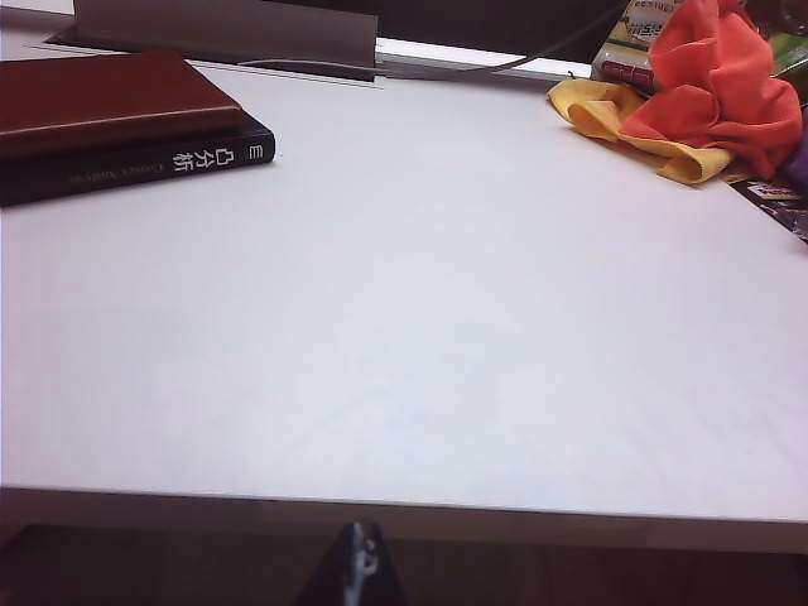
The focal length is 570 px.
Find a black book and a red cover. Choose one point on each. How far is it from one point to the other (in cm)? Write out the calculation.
Black book: pixel (41, 177), depth ≈ 37.4 cm
Red cover: pixel (82, 101), depth ≈ 40.7 cm
Offset in the image plane ≈ 6.1 cm
Depth offset = 40.7 - 37.4 = 3.3 cm
Total distance = √(offset in the image plane² + depth offset²) = √(6.1² + 3.3²) = 6.9 cm
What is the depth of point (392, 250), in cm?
38.9
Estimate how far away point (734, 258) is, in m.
0.44
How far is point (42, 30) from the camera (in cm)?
67.7
